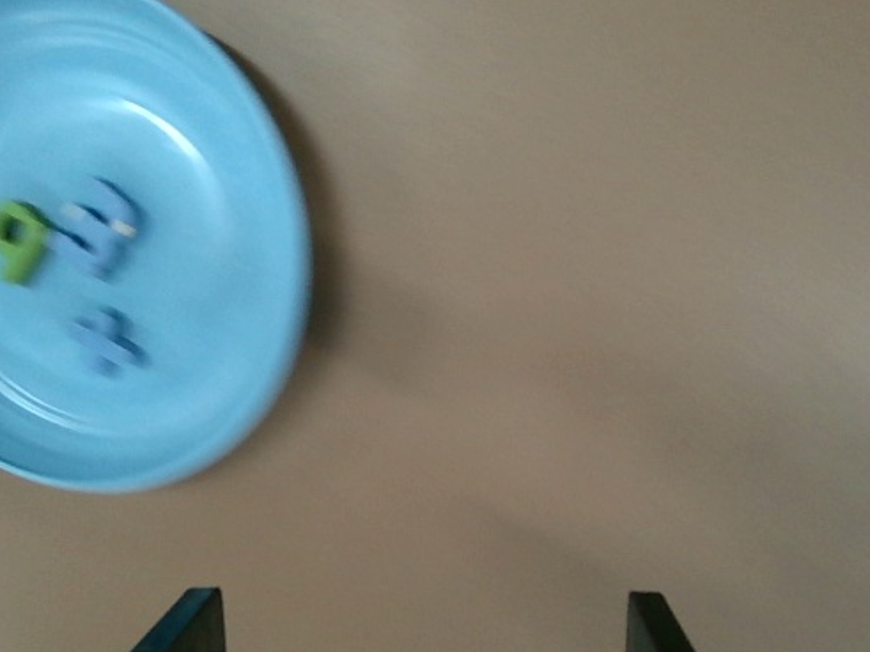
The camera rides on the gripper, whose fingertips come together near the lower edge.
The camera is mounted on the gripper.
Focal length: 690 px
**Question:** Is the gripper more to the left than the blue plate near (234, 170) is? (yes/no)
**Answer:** no

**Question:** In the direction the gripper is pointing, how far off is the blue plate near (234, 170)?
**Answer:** 11.0cm

